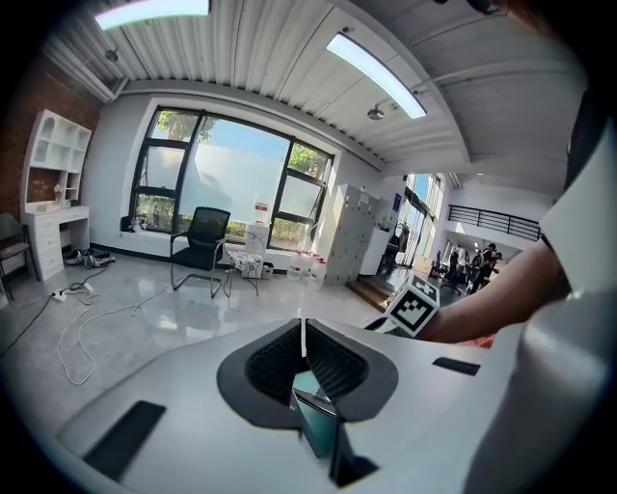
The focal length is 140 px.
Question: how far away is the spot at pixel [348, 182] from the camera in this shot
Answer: 276 centimetres

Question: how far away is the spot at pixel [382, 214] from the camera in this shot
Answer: 283 centimetres

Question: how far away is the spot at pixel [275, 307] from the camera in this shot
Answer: 166 centimetres

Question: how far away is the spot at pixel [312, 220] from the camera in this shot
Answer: 300 centimetres

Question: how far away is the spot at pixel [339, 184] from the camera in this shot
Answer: 269 centimetres

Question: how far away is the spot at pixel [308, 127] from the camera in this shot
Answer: 209 centimetres

